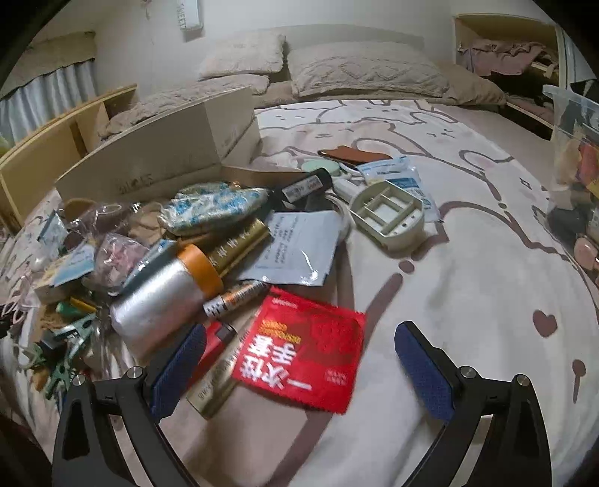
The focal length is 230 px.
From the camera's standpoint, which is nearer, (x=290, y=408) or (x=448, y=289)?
(x=290, y=408)

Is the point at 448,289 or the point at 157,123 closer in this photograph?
the point at 448,289

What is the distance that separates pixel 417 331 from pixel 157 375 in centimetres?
11.3

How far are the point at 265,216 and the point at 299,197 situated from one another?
38 millimetres

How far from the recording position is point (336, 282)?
15.9 cm

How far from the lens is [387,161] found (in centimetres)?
24.1

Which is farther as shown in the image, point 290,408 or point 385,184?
point 385,184

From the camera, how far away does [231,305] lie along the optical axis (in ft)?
0.470

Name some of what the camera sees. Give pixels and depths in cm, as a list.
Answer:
- red packet (303, 352): 11.5 cm

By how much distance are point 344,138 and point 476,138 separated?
1.119 ft

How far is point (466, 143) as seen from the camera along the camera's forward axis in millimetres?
354

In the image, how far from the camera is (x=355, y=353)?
0.380 feet

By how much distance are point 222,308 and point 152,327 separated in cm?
4.9

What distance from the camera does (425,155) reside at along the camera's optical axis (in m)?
0.311

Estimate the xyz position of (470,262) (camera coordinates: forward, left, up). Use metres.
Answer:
(0.153, -0.139, -0.004)

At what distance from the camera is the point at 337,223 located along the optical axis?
0.170m

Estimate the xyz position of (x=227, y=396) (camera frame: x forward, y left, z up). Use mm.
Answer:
(106, 41, -77)

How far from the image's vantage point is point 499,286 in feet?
0.433
